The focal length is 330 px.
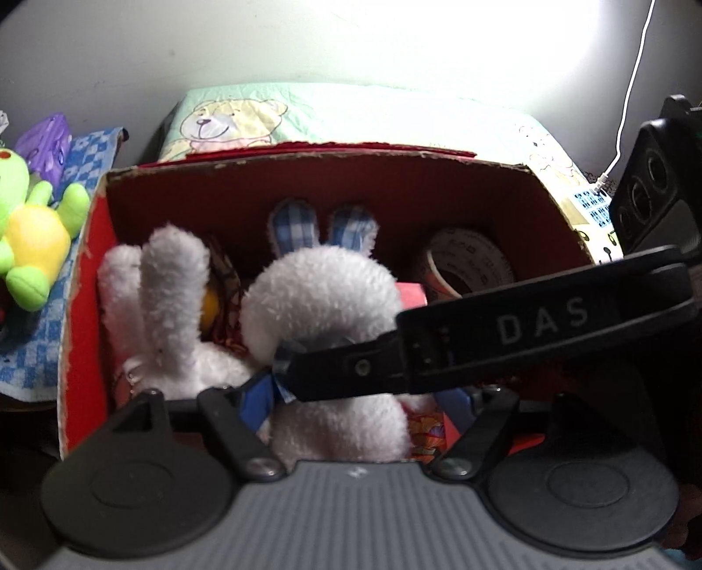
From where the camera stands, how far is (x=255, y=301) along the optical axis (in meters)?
0.138

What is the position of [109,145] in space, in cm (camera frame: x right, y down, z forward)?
(-35.5, -20.7, 32.2)

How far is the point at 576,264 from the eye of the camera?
0.187 m

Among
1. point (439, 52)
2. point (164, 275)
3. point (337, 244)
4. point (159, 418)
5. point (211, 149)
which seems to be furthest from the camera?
point (439, 52)

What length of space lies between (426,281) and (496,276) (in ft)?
0.252

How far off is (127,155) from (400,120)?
0.508 metres

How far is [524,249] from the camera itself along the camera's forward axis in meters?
0.236

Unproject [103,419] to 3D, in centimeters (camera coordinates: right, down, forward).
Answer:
(-10.9, 5.4, 9.8)

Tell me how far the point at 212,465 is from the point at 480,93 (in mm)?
750

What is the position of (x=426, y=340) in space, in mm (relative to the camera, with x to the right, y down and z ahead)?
(15, 11, 74)

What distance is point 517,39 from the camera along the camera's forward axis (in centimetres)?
45.5

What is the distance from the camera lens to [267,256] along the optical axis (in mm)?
221

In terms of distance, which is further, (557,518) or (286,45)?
(286,45)

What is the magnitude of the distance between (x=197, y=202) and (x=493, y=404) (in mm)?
172

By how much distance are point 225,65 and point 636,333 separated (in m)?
0.586

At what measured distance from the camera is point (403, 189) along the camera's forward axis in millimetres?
204

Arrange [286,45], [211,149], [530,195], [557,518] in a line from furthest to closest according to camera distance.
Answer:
[286,45] > [211,149] > [530,195] > [557,518]

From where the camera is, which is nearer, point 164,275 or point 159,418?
point 159,418

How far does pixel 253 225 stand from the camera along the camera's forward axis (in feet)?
0.629

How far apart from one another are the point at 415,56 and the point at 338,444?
61.5cm

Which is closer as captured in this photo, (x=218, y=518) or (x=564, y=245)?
(x=218, y=518)

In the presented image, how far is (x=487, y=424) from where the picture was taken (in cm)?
7.7

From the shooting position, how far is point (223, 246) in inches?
7.81
